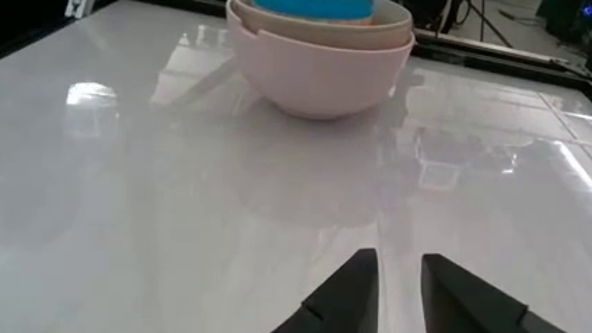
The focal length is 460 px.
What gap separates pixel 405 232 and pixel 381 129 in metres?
0.168

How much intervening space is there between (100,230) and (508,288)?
291 millimetres

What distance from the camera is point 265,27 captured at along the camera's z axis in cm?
42.2

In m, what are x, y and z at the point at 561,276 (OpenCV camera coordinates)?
(0.211, 0.087, 0.329)

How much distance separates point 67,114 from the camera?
1.451ft

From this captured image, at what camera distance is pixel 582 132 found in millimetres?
565

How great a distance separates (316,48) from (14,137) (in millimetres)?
257

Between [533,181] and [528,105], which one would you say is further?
[528,105]

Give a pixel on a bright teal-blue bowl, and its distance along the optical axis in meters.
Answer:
(311,0), 0.482 meters

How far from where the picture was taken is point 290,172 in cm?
40.6

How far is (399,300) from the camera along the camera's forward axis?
296 mm

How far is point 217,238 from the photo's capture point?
0.328 m

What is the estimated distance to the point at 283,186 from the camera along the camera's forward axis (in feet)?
1.268

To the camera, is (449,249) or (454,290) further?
(449,249)

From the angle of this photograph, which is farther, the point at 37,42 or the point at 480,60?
the point at 480,60

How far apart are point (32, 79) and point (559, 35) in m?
4.356

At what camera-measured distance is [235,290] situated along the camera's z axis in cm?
29.2

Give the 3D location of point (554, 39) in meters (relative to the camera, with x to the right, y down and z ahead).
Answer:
(2.275, -1.122, 3.759)
